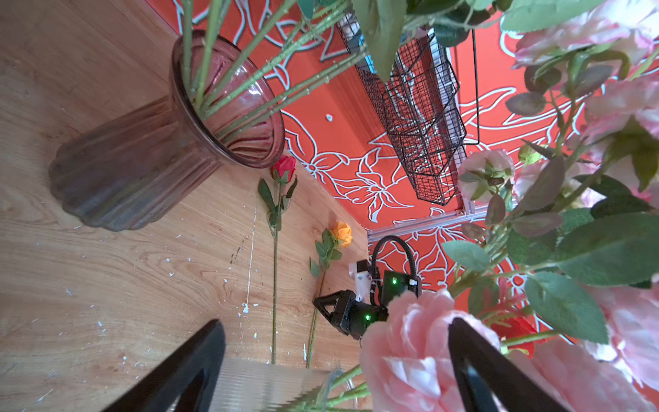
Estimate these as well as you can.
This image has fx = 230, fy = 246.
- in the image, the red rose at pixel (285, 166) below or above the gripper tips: Above
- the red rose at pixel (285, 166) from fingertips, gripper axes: Left 10.2 cm; down 7.9 cm; forward 41.7 cm
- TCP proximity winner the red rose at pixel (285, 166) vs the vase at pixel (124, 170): The vase
